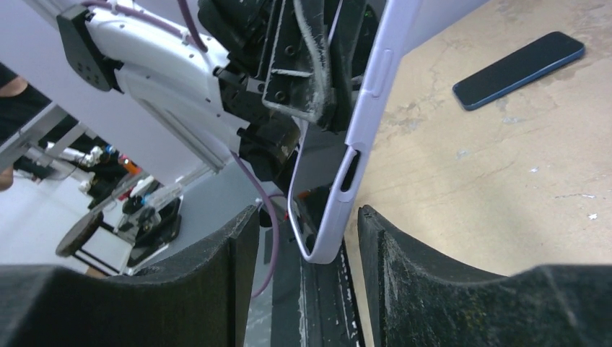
### If I wanted my jaws lined up with the phone at (555, 50), how far would I slide sideways?
A. 31.4 cm to the right
B. 31.4 cm to the left
A. 31.4 cm to the right

### How much reach is still needed along the approach axis to get level with the phone at (555, 50)?
A. 29.4 cm
B. 64.3 cm
C. 13.5 cm
A. 29.4 cm

